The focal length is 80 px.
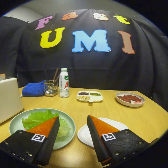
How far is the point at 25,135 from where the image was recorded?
0.150ft

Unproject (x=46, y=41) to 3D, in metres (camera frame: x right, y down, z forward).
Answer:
(-0.381, -0.542, 0.635)

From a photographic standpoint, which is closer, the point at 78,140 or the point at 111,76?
the point at 78,140

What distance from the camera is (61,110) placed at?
0.314m

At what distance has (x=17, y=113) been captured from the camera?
0.205m

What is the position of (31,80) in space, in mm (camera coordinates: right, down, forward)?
(-612, -59, 740)

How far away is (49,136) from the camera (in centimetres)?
6.3

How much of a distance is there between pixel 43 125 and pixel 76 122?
0.552 ft

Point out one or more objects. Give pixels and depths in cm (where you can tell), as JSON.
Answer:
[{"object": "white tray", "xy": [83, 135], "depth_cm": 16.8}, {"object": "divided dish", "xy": [90, 96], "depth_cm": 46.8}, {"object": "leafy greens", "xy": [37, 117], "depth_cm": 18.1}, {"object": "wooden table", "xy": [144, 119]}, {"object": "green plate", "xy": [16, 123], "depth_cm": 13.5}, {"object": "blue cloth", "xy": [34, 89], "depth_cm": 42.3}]

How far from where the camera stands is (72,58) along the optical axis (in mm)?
647

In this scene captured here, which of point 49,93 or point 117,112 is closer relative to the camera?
point 117,112

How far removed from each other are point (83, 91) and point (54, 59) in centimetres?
45.8

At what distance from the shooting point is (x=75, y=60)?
64.7 centimetres

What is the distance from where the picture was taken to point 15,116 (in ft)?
0.600

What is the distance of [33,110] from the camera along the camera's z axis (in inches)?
9.22

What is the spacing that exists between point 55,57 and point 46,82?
0.345m

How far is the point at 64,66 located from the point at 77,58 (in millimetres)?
142

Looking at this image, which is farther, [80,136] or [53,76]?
[53,76]
